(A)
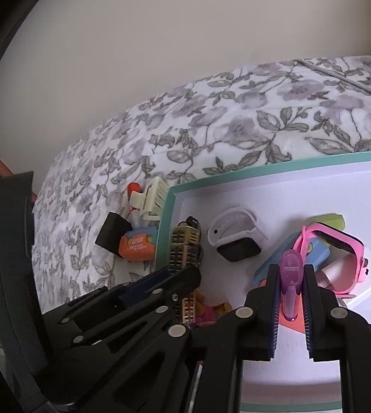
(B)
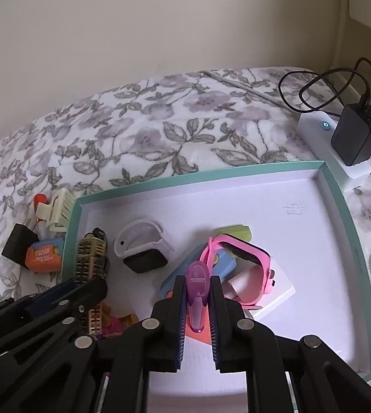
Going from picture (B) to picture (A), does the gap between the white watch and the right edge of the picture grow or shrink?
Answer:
Shrink.
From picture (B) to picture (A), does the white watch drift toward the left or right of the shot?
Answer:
Right.
